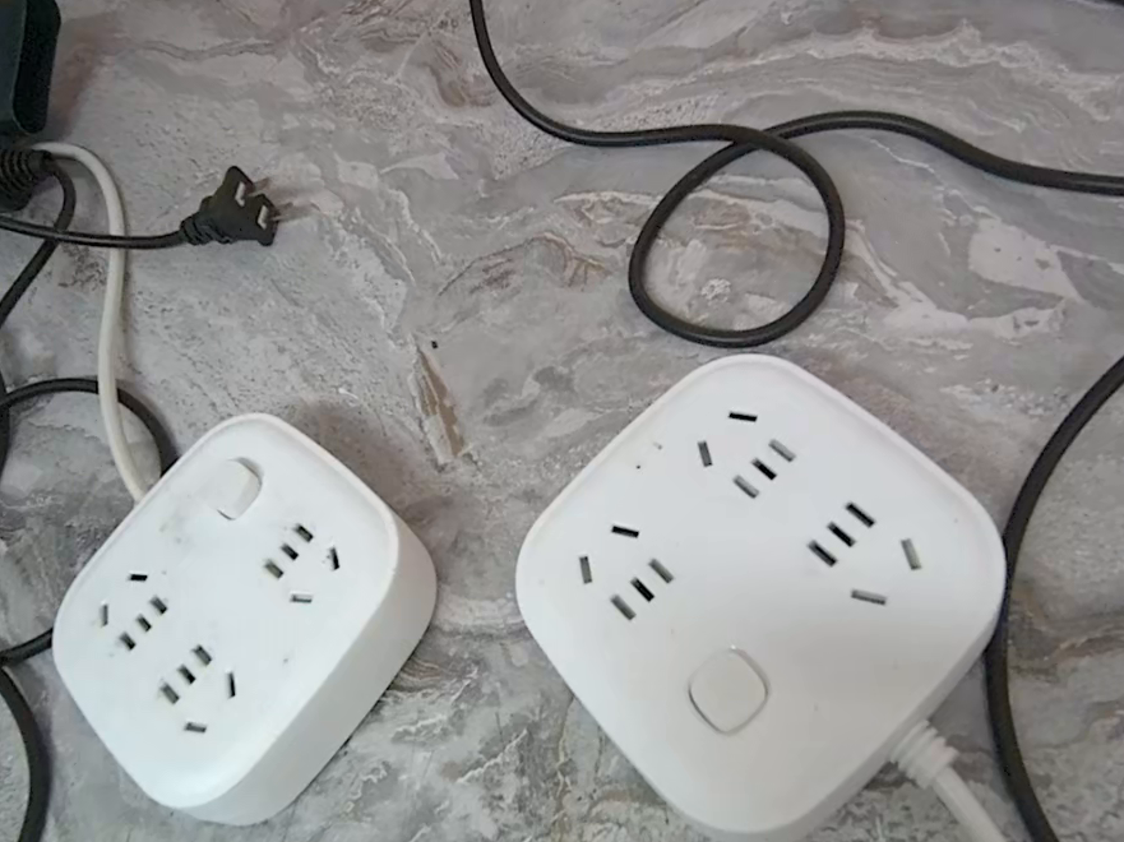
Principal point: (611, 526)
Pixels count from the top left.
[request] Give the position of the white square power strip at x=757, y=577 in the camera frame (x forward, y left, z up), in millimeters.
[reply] (207, -44, -14)
